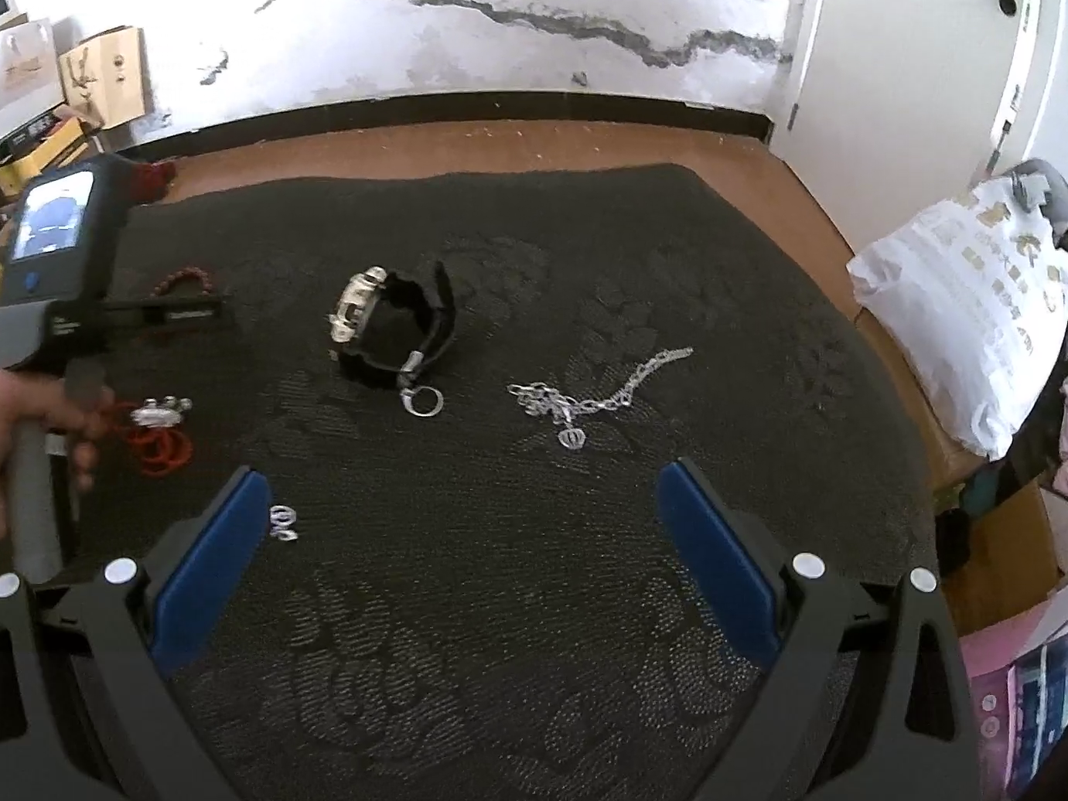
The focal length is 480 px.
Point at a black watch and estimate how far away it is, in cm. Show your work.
Pixel: (431, 305)
Edges: (335, 347), (452, 337)
Size in pixels = √((452 − 335)² + (347 − 337)²) = 117 px
Actual size ≈ 6.3 cm
Distance from the camera = focal length × actual size ÷ size in pixels = 480 × 6.3 ÷ 117 = 25.8 cm
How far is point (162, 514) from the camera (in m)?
0.21
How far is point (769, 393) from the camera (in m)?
0.25
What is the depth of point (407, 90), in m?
1.40
